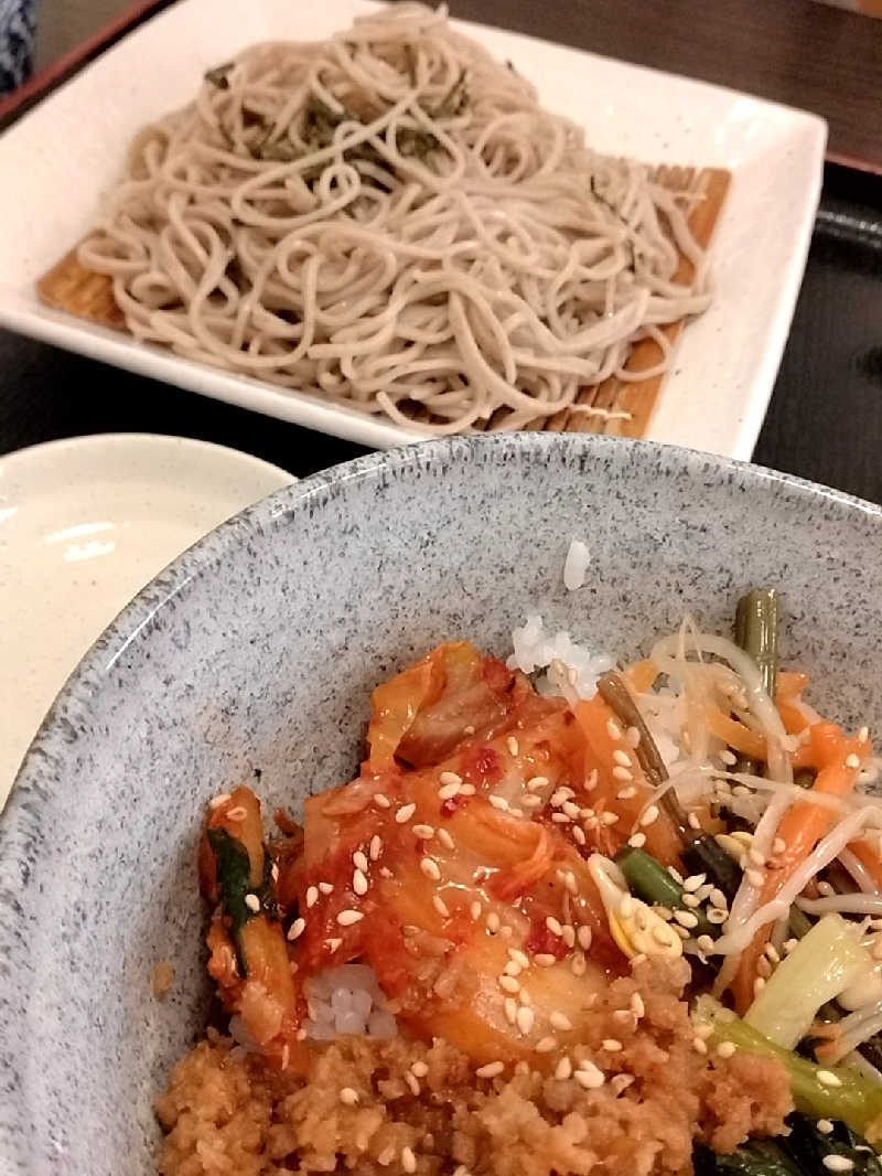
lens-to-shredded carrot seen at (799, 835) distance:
27 centimetres
